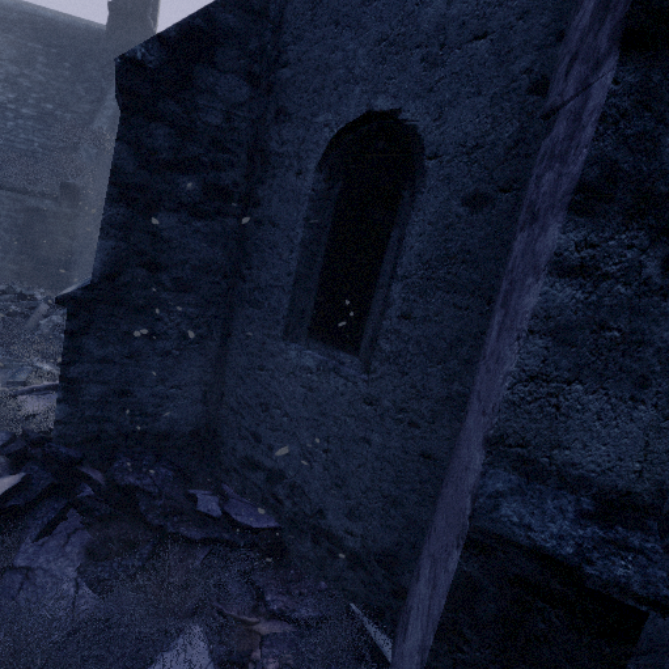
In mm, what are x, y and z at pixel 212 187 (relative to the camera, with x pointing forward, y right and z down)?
(3794, -1103, -1316)

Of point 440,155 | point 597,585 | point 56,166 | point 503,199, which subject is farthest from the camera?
point 56,166

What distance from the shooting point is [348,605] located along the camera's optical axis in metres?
3.27

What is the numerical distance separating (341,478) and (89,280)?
9.19 feet

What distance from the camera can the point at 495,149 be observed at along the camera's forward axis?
2605 millimetres

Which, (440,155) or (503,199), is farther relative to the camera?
(440,155)

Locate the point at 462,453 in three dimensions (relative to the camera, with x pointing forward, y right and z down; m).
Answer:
(2.24, 0.68, 0.64)

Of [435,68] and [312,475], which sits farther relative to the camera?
[312,475]

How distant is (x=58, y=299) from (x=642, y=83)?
12.9ft

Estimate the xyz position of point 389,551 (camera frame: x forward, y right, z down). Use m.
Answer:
(3.08, 0.41, 1.62)

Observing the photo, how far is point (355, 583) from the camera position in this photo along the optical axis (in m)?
3.28

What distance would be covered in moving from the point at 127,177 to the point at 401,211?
225cm

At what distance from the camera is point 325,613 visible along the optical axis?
3.25 m

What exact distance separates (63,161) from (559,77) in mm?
12918

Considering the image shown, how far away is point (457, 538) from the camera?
5.75 feet

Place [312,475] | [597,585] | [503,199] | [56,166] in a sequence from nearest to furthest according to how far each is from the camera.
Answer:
[597,585] < [503,199] < [312,475] < [56,166]

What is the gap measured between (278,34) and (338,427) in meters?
3.47

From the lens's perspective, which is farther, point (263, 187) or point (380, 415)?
point (263, 187)

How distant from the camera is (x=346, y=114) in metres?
3.31

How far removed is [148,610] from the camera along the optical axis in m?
3.02

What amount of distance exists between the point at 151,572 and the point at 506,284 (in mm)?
3278

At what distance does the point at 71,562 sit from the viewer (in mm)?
2977

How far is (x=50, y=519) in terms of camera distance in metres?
3.10
